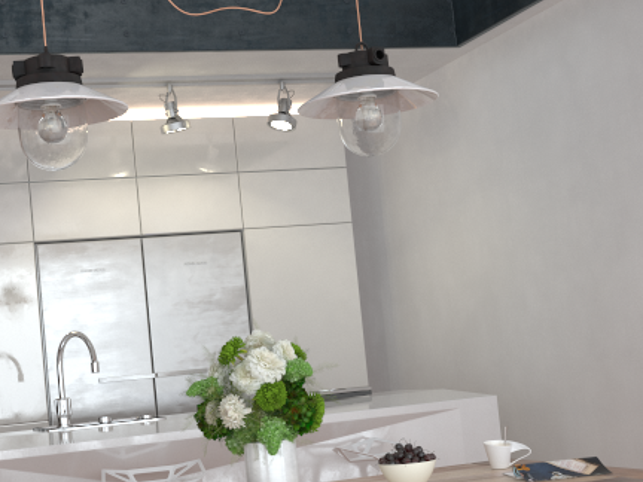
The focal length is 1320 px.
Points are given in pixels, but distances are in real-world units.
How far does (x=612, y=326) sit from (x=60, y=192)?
9.63 ft

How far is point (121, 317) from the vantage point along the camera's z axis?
685 centimetres

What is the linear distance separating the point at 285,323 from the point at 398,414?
1984 millimetres

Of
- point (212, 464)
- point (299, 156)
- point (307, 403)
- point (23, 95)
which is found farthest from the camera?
point (299, 156)

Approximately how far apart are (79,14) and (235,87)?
1.23 m

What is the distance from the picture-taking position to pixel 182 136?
707cm

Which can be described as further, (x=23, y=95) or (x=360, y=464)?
(x=360, y=464)

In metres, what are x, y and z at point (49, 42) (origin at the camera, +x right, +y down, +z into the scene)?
(-1.16, -0.85, 5.63)

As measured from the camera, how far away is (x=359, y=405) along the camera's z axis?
5397 mm

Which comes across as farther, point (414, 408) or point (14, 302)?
point (14, 302)

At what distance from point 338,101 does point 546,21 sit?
261 centimetres

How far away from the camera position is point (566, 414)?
5852 mm

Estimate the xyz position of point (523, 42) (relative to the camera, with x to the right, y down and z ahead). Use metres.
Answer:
(0.91, -0.90, 6.01)

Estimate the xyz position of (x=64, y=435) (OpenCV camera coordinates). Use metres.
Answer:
(-1.00, 0.75, 5.07)

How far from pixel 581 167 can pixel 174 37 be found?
185 cm

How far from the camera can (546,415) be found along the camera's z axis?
601 centimetres

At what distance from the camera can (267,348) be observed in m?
3.24

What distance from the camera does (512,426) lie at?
631cm

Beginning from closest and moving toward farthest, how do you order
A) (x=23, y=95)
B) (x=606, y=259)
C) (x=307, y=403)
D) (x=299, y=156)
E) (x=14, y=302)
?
(x=23, y=95), (x=307, y=403), (x=606, y=259), (x=14, y=302), (x=299, y=156)

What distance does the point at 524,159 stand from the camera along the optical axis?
6060mm

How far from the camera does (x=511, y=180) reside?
6.19 m

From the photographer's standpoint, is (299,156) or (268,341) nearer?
(268,341)

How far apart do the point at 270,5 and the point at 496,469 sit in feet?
9.69
